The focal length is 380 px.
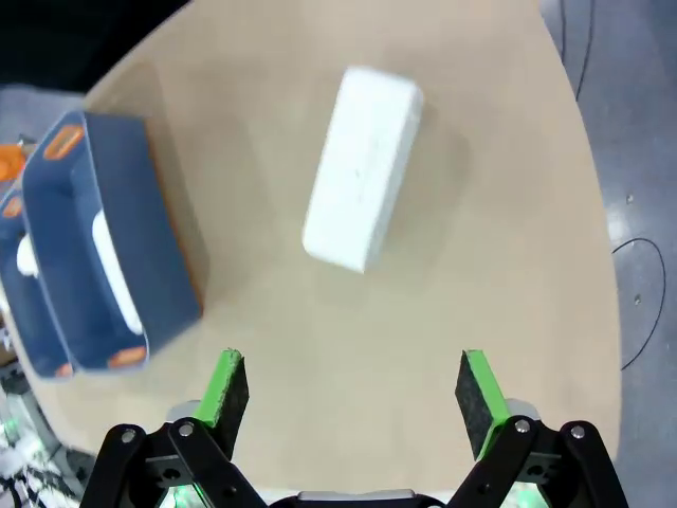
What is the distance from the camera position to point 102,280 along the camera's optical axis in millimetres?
475

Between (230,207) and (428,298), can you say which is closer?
(428,298)

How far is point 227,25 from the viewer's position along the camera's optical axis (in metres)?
0.330

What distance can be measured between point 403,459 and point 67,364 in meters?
0.540

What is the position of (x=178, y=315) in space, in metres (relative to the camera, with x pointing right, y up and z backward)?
(-0.170, -0.058, -0.379)

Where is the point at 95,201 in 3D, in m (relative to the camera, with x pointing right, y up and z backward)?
(-0.330, 0.081, -0.443)

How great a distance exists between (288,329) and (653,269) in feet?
3.484

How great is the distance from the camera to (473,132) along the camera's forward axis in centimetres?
27.9

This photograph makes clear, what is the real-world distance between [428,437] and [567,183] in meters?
0.273

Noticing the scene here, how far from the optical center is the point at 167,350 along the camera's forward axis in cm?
45.9

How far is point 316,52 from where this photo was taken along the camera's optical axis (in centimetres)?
30.7

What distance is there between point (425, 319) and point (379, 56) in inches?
9.04

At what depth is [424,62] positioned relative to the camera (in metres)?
0.278

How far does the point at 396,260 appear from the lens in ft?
1.071

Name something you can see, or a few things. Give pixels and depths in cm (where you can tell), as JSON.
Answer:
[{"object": "clock", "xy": [114, 275]}, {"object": "white block", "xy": [364, 199], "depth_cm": 24.9}, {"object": "basket", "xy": [148, 243], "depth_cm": 36.2}]

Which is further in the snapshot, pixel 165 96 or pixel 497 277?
pixel 165 96

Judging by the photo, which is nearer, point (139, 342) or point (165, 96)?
point (165, 96)

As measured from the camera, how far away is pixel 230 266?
389mm
